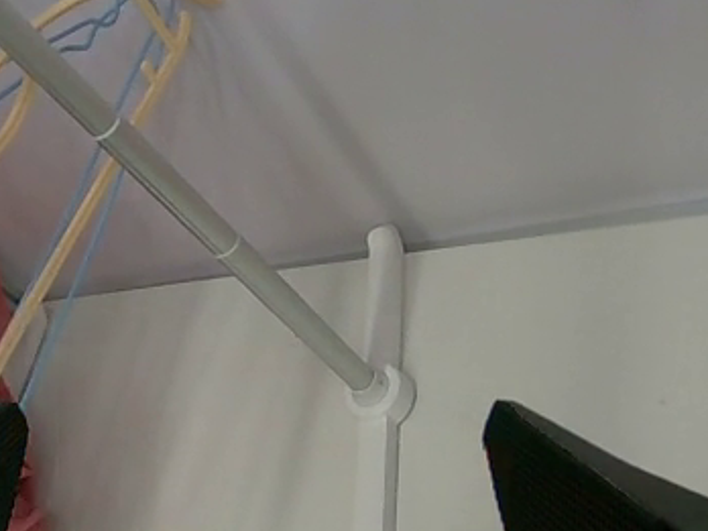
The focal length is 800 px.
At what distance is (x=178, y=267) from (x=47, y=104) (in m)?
0.27

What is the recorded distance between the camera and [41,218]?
0.90 metres

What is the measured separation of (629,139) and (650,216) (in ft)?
0.27

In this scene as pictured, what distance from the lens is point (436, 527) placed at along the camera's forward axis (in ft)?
2.08

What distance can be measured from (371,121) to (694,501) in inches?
24.38

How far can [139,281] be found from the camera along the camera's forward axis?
97.4 cm

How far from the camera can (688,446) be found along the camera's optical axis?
1.941 ft

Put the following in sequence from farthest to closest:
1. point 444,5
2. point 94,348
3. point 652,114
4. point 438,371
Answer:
point 94,348 → point 438,371 → point 652,114 → point 444,5

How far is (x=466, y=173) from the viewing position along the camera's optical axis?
0.74 metres

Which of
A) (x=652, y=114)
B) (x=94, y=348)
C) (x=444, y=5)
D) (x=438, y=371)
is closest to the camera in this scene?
(x=444, y=5)

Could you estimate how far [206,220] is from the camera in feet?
1.70

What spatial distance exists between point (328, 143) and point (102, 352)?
412 millimetres

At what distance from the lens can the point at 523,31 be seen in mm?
606

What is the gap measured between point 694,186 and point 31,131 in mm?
612

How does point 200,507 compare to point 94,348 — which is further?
point 94,348

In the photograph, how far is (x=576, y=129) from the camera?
67.8 centimetres

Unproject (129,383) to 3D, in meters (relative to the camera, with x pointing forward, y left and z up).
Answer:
(0.887, 0.258, -0.135)

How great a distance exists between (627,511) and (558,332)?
0.61m

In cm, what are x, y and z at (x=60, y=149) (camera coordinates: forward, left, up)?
(78.5, 29.7, 11.7)

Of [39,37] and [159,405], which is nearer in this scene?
[39,37]

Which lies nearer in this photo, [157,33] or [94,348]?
[157,33]

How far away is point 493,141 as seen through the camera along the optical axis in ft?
2.30

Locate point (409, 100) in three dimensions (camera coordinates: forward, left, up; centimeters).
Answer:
(67.6, -4.4, 13.5)
